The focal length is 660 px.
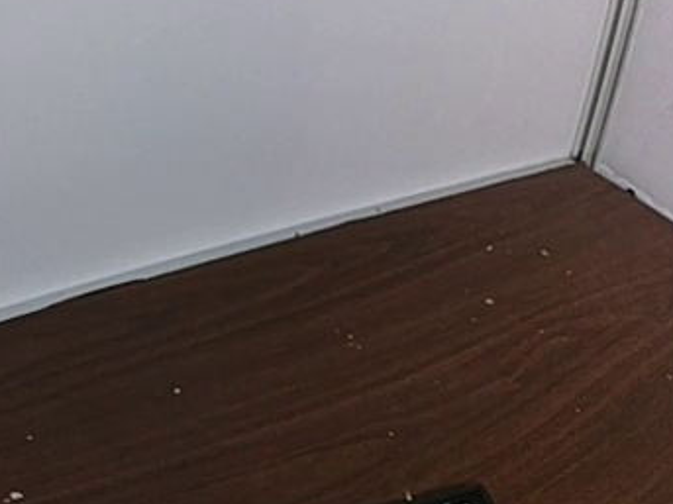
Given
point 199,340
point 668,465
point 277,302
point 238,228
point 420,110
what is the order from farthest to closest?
point 420,110, point 238,228, point 277,302, point 199,340, point 668,465

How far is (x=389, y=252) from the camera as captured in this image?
621 mm

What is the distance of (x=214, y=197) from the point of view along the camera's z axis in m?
0.60

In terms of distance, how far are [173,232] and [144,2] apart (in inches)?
8.37

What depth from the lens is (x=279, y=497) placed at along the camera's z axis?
15.40 inches

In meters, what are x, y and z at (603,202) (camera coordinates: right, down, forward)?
(0.319, -0.060, 0.747)

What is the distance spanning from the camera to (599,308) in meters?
0.58

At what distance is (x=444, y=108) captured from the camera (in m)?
0.70

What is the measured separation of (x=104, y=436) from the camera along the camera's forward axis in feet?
1.36

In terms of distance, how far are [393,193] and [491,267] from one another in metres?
0.16

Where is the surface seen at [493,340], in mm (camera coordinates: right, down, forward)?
(130, 73, 532)

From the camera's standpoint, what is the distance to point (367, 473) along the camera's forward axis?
0.41 m

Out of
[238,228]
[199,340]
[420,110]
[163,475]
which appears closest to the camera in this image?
[163,475]

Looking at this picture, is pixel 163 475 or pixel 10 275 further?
pixel 10 275

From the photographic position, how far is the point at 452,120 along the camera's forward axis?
71.4 cm

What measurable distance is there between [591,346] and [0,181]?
506mm

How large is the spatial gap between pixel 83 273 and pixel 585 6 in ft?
2.12

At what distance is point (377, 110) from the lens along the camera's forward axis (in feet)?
2.13

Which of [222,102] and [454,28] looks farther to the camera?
[454,28]

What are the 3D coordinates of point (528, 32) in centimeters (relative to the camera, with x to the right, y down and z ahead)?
(22.0, -25.3, 70.9)

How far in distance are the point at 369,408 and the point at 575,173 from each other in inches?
19.49

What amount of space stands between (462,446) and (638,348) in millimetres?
210
